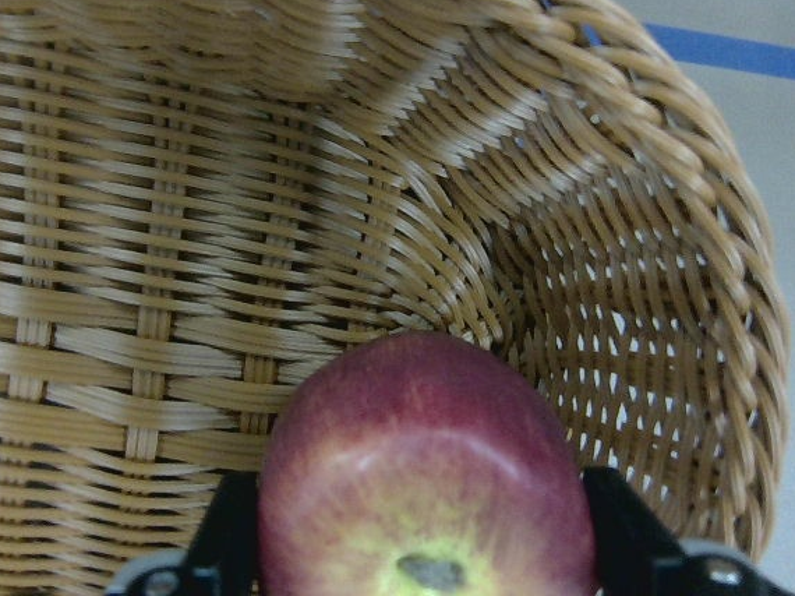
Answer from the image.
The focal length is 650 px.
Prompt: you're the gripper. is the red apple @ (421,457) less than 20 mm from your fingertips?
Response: no

